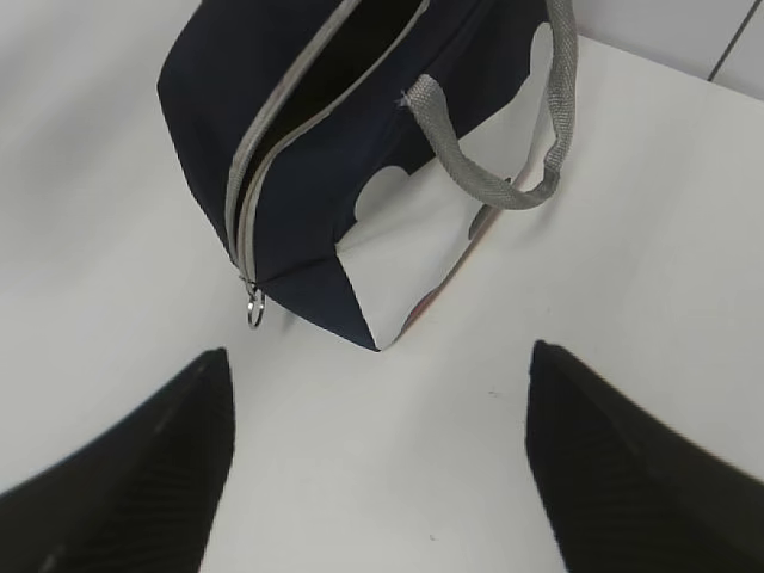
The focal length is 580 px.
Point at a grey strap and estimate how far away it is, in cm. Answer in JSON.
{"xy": [425, 98], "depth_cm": 23.8}
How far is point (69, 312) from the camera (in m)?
0.451
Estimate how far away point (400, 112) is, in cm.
24.0
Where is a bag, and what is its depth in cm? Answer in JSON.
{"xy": [308, 114], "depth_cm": 24.7}
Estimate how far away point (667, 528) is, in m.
0.067
